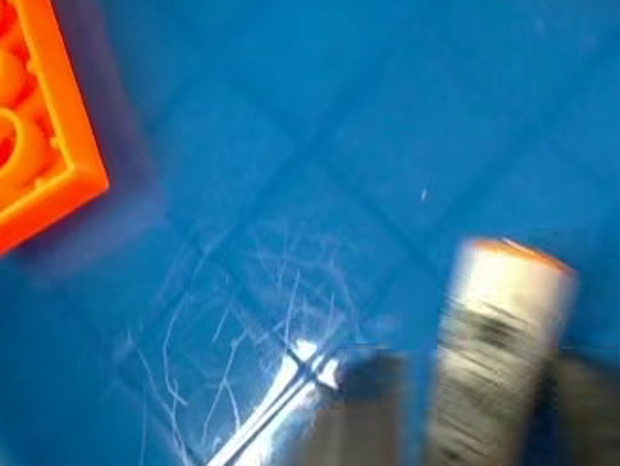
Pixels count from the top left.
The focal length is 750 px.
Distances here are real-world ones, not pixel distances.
As the crow flies, the point at column 615, row 193 to the point at column 38, row 85 is 10.5 centimeters.
Of the point at column 0, row 19 and the point at column 554, row 444, the one nearer the lens is the point at column 554, row 444.
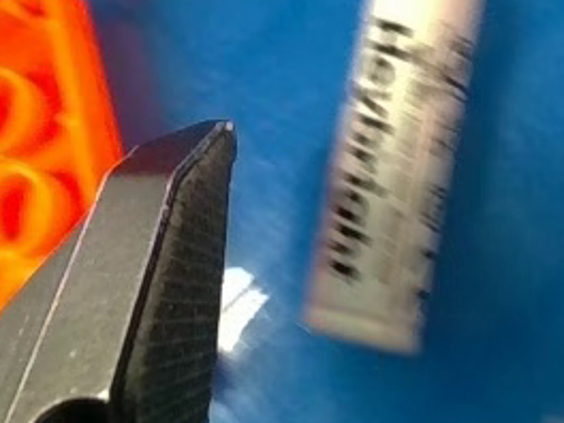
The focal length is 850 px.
As the crow flies, the point at column 268, row 274 to the small white-labelled silver-grey cylindrical battery at column 394, row 148 is 2.8 centimeters.
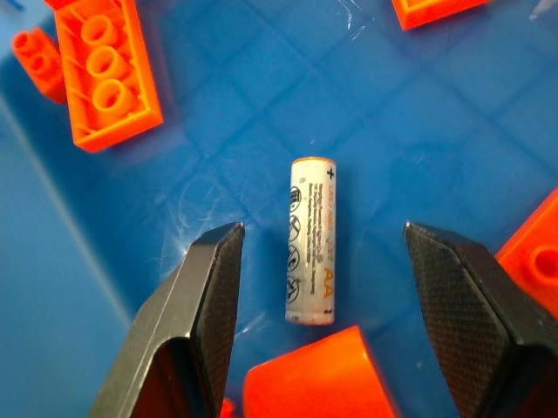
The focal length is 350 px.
As the crow flies, the point at column 320, row 47 to the silver-grey battery at column 312, row 240 is 7.8 centimeters.
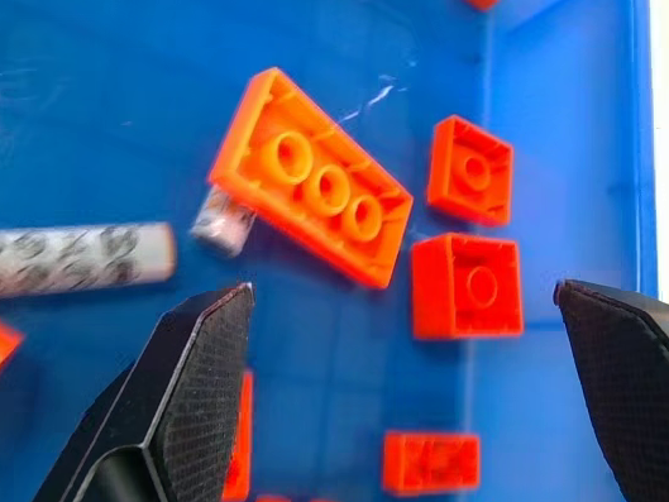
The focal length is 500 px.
As the crow flies, the long orange three-stud brick at column 311, row 195 to the point at column 345, row 379 is 5.9 centimeters.
